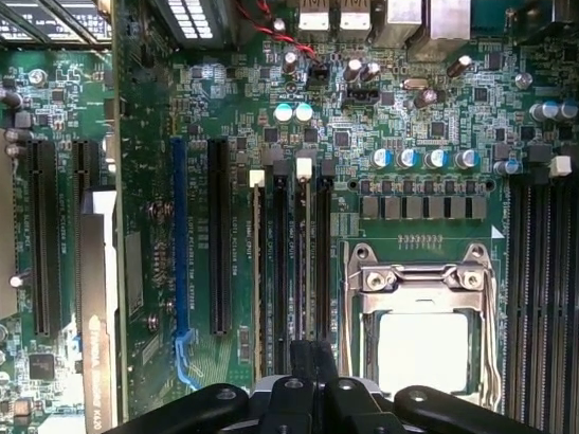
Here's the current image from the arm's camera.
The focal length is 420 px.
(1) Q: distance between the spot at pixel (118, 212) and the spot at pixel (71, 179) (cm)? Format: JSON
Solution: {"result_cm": 8.5}
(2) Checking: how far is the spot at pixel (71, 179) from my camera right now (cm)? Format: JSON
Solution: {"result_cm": 19.2}
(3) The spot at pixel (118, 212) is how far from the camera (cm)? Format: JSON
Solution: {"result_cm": 12.5}
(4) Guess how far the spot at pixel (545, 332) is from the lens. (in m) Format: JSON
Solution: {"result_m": 0.206}
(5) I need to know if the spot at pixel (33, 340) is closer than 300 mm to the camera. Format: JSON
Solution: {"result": true}
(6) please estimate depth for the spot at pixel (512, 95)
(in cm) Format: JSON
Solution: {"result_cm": 20.2}
